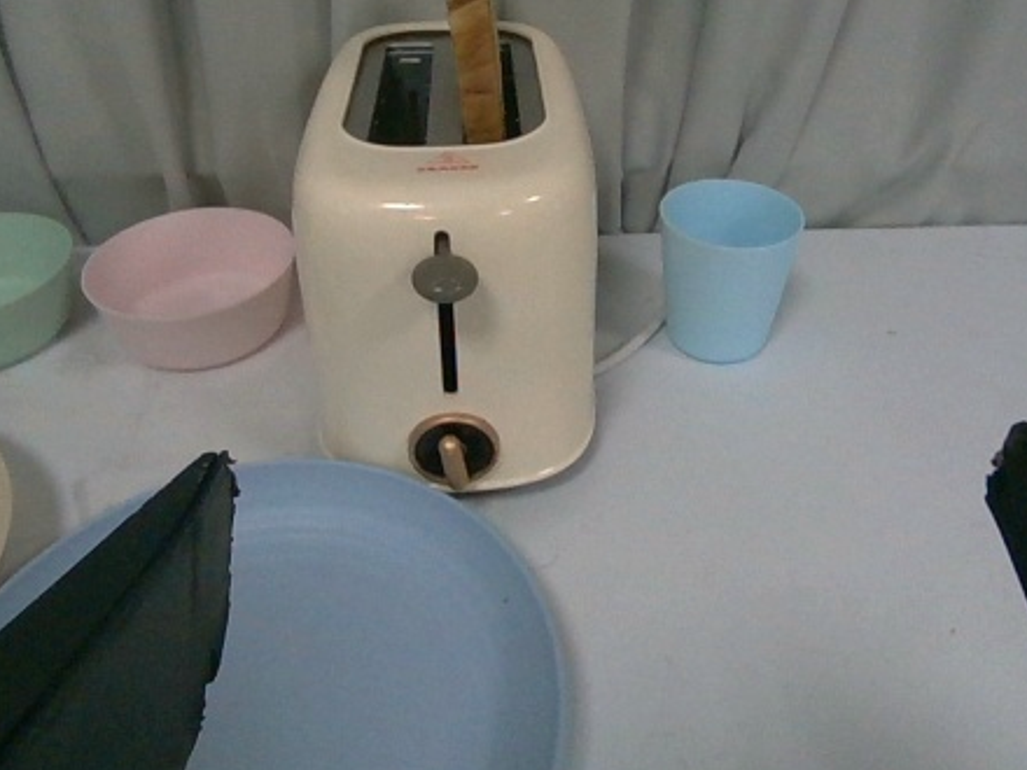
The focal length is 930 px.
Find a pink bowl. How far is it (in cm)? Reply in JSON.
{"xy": [190, 285], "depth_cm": 58.2}
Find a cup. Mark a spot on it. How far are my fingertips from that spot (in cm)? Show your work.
Where the fingertips would meet: at (573, 457), depth ≈ 10.0 cm
Cup: at (750, 250), depth ≈ 46.9 cm
Forward = object depth - fingertip depth = 46.9 - 10.0 = 36.9 cm
Right of the fingertips ≈ 11.8 cm
Down from the fingertips ≈ -2.2 cm
Distance = √(forward² + right² + down²) = √(36.9² + 11.8² + (-2.2)²) = 38.8 cm
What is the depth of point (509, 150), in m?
0.386
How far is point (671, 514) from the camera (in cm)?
43.3
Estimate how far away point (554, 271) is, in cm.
37.8
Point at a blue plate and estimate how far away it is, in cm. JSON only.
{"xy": [393, 656], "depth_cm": 36.2}
